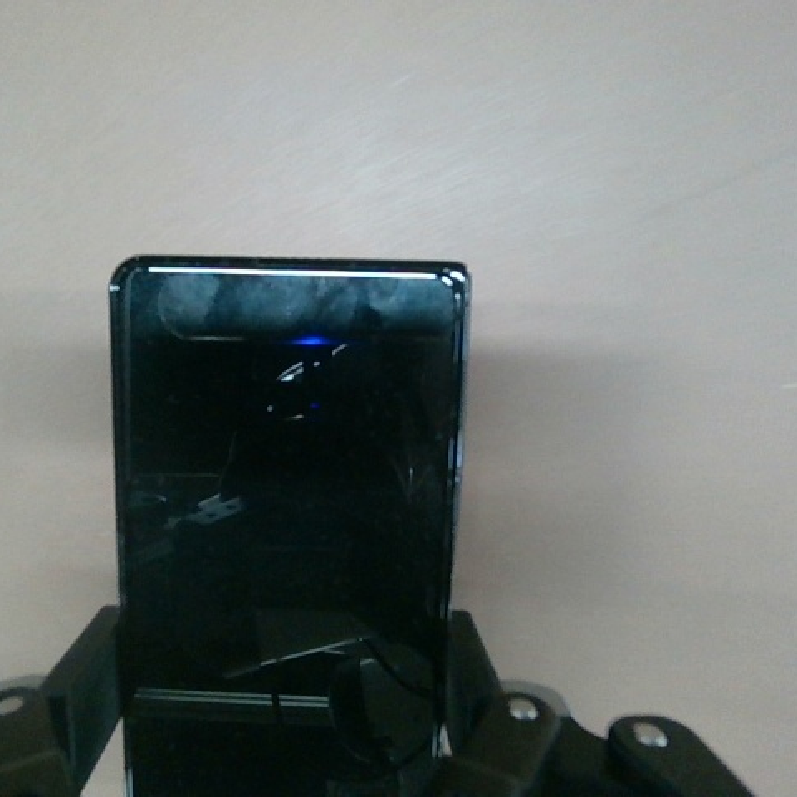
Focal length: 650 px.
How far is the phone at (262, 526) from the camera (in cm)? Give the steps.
Actual size ≈ 6.7 cm
Endpoints: (118, 526), (454, 526)
Size in pixels = 454 − 118 = 336 px
Distance = focal length × actual size / size in pixels = 650 × 6.7 / 336 = 13.0 cm
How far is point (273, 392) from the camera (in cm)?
12.2
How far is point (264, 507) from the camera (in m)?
0.126
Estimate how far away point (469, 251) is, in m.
0.176
